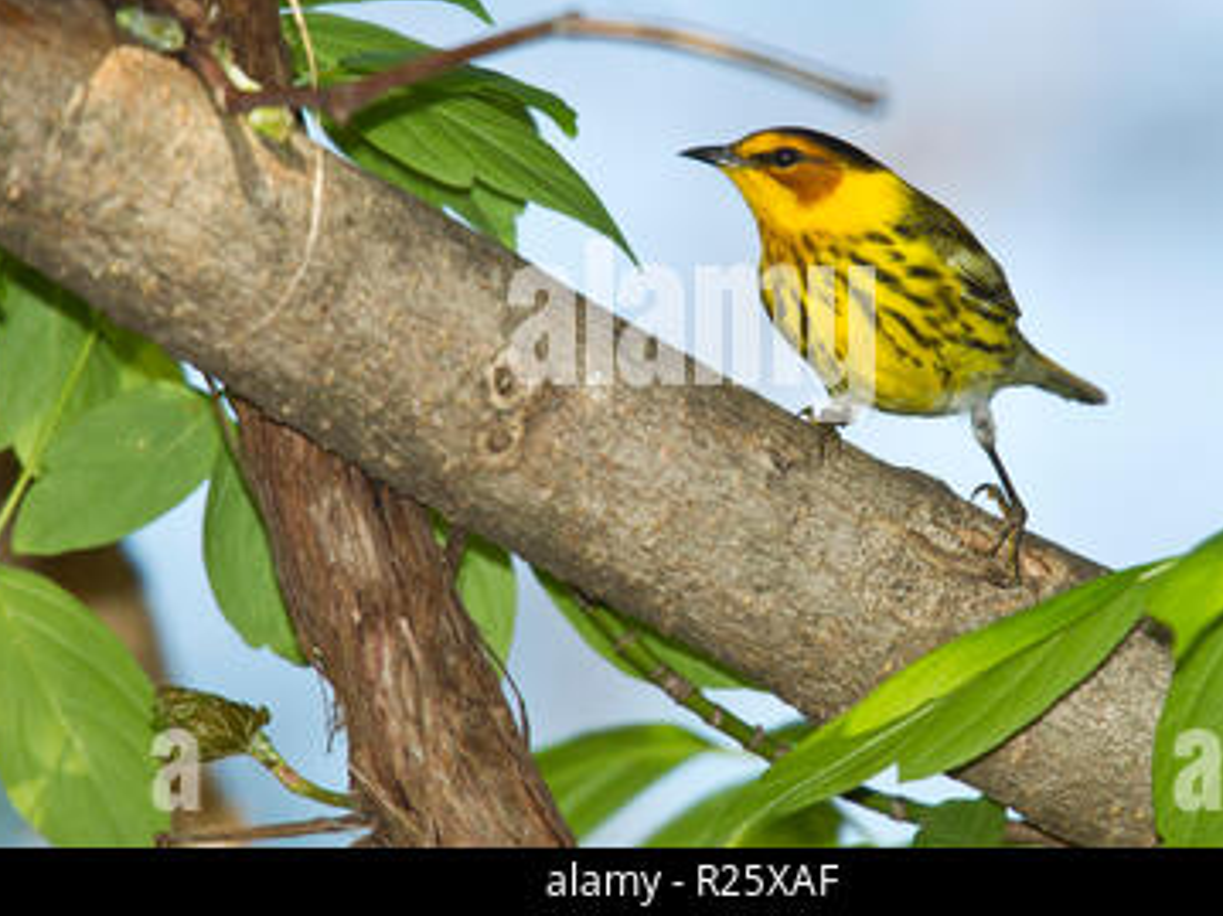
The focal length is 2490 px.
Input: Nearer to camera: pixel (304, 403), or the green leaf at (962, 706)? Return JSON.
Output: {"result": "green leaf at (962, 706)"}
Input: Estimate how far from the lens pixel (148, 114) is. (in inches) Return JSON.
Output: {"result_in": 25.3}
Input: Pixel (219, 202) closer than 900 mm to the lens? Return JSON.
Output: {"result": true}
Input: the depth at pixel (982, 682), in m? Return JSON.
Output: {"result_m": 0.574}
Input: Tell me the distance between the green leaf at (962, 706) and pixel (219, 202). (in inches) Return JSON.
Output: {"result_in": 9.2}
